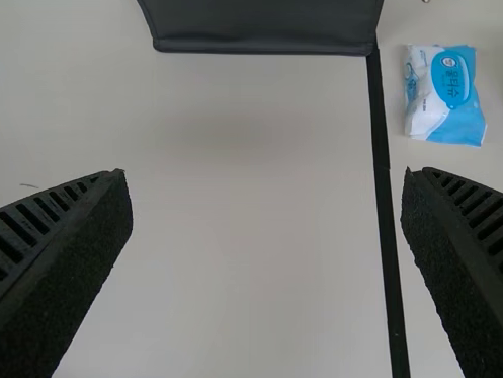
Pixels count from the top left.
Query: Does the wipes pack measure narrower than 5 cm?
Result: No
Query: On screen, is the black strip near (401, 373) positioned down or up compared with the wipes pack?
Result: Down
